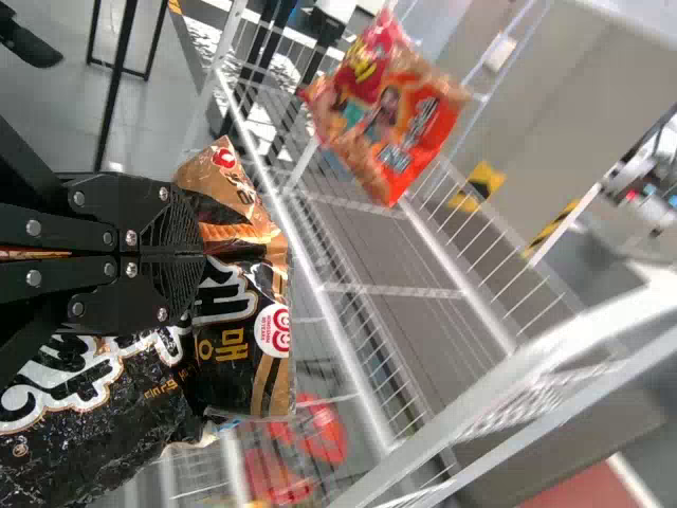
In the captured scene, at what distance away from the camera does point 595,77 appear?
1.511m

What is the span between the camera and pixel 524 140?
1605 millimetres

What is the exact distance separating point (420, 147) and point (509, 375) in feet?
1.435

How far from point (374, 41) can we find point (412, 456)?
619 millimetres

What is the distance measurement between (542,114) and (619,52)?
0.319 metres

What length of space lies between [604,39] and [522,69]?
0.934ft

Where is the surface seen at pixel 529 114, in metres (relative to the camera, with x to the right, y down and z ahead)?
(0.709, -0.523, 1.580)

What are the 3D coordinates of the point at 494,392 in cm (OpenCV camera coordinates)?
(9.1, 8.5, 25.0)

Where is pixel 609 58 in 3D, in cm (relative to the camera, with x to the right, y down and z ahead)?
(95.0, -68.9, 147.1)

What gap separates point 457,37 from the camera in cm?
191.1

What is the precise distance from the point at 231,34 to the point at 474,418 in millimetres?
686

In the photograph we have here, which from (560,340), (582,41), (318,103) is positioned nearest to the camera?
(560,340)

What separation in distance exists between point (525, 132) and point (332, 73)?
1.125 m

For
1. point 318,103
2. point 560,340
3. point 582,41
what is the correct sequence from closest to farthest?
point 560,340 → point 318,103 → point 582,41

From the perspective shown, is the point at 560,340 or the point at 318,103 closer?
the point at 560,340

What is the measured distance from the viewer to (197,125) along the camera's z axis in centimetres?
79.0

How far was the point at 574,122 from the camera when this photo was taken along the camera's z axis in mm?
1641

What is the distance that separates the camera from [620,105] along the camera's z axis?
1.670m

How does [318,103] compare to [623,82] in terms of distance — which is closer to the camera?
[318,103]

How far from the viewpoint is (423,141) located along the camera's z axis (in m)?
0.609

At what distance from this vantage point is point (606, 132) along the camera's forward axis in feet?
5.780

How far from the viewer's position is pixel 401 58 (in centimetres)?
61.4
